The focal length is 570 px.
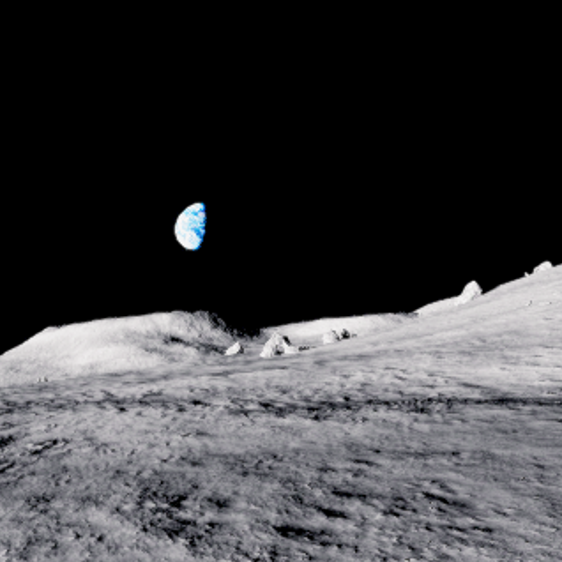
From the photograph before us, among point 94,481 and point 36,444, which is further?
point 36,444

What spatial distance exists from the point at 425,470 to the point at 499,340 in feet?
119

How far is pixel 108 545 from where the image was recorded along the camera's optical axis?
8.34 m

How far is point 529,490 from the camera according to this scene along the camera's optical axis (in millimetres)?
10182

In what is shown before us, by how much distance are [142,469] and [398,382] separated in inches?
799

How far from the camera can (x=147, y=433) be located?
20.6 m

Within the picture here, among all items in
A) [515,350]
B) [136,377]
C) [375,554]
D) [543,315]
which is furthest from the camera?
[136,377]

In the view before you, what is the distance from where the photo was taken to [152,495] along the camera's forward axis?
37.0 ft

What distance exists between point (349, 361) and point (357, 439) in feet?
109

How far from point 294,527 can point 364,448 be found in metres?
6.47

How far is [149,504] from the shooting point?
1061 cm

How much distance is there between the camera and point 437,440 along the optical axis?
1525 centimetres

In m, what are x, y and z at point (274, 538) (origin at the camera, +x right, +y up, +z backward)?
(-0.13, -3.93, -8.34)

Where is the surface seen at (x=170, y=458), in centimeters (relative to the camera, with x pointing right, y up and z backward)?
(-316, -508, -1529)

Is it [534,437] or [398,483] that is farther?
[534,437]

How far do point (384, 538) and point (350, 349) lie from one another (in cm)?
6372

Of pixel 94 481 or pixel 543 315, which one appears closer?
pixel 94 481

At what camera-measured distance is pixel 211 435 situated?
19000 millimetres

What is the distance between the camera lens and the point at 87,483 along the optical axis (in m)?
12.8

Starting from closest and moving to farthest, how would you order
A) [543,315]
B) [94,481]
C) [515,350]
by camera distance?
[94,481] → [515,350] → [543,315]

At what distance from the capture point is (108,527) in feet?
30.4

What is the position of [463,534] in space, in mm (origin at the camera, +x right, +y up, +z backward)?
(2498, -3614, -8146)

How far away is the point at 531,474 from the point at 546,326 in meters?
41.2
